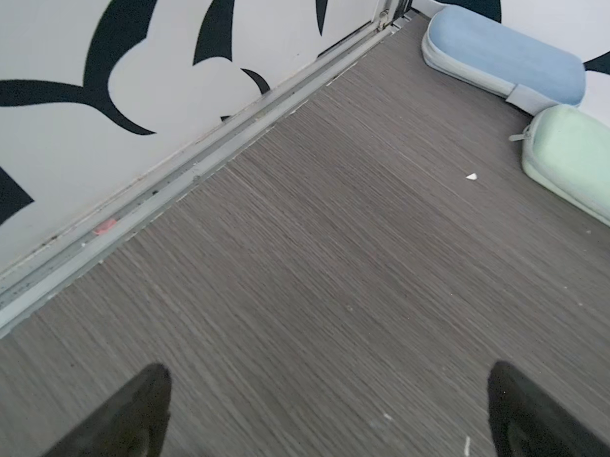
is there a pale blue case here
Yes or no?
Yes.

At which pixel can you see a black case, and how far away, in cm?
I'd need a view that shows the black case, and this one doesn't.

